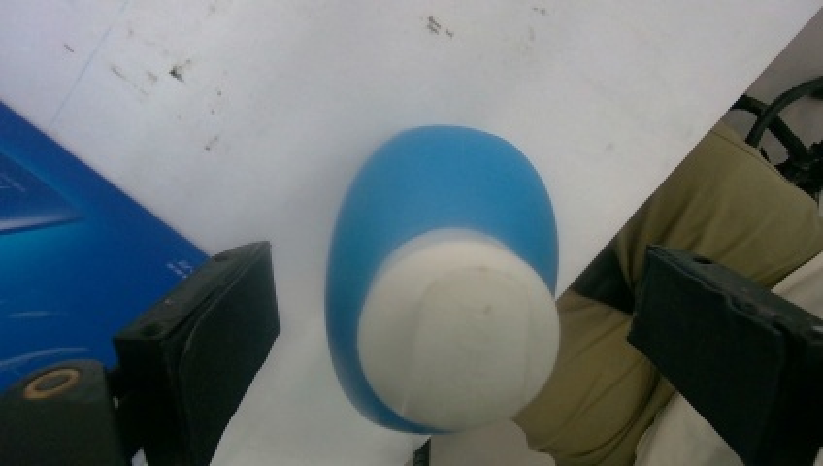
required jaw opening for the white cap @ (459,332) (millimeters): 31
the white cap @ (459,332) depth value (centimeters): 5.9
